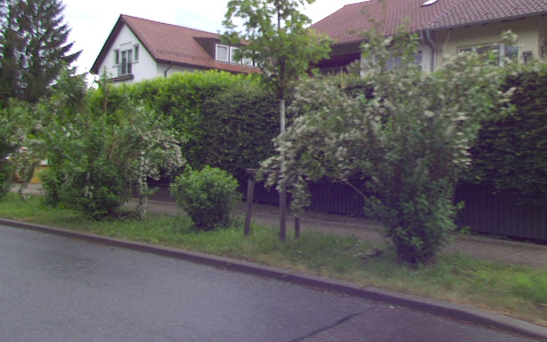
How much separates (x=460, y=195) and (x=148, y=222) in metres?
6.19

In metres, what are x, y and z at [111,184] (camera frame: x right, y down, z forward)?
(-3.17, 0.24, 10.94)

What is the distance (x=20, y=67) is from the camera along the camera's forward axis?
129ft

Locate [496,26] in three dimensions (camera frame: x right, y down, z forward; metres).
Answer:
(7.83, -4.90, 17.83)

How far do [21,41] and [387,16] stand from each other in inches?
1618

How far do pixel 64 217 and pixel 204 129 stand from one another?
11.8 ft

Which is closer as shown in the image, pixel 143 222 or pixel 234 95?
pixel 143 222

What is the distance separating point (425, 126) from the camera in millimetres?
5880

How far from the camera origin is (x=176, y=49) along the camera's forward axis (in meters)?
38.0

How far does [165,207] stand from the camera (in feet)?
44.7

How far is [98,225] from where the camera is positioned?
10.4 meters

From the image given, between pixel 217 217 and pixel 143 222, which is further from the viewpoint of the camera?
pixel 143 222

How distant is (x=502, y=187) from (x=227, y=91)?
746 cm

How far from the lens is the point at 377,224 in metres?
9.50

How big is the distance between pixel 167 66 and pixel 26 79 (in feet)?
40.4

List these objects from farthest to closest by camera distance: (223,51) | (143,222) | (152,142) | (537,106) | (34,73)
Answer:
(34,73), (223,51), (143,222), (152,142), (537,106)

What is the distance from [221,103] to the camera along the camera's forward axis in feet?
41.2

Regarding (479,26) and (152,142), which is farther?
(479,26)

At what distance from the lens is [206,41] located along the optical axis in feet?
129

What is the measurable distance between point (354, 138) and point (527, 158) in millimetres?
3396

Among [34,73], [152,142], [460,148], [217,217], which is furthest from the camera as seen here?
[34,73]

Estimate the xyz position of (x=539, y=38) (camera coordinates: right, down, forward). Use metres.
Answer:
(8.83, -4.25, 16.74)

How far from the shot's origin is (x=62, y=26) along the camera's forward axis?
4439cm
